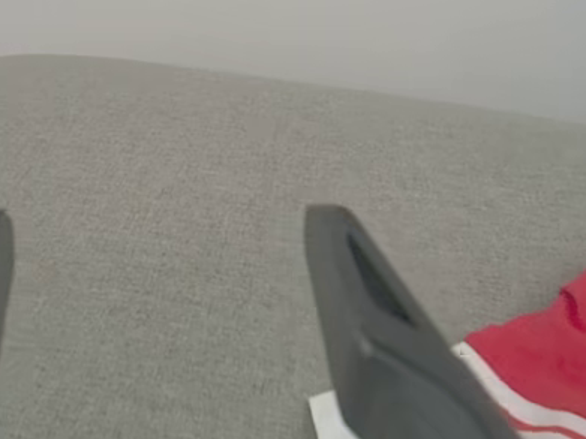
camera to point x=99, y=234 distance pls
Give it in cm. 32.0 centimeters
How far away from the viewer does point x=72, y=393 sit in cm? 25.6 centimeters
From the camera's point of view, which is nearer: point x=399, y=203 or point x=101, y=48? Point x=399, y=203
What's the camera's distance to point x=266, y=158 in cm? 38.2 centimeters
